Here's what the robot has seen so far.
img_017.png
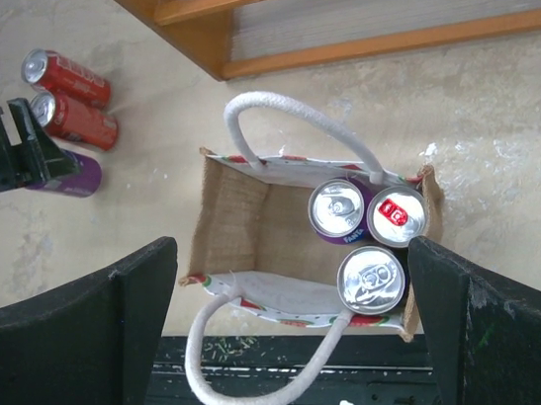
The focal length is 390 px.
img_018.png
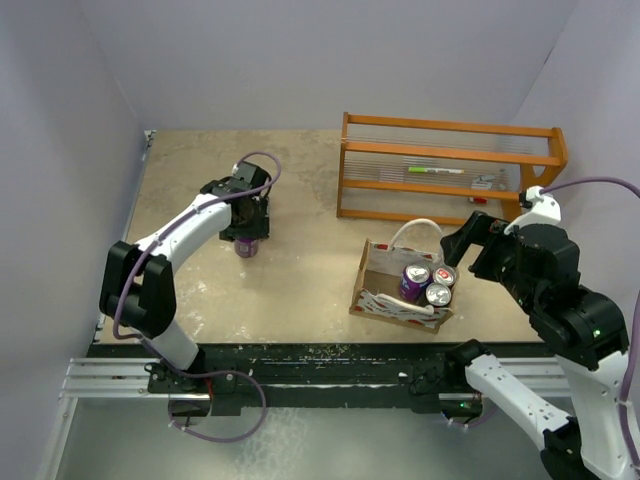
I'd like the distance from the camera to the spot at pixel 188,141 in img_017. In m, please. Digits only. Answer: 0.581
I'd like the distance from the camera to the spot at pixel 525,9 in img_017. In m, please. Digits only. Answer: 0.414
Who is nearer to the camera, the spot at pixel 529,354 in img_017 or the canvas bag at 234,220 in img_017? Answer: spot at pixel 529,354 in img_017
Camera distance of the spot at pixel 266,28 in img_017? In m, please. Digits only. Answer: 0.553
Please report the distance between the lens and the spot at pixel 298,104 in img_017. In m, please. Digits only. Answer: 0.235
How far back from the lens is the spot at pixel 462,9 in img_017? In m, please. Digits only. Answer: 0.443
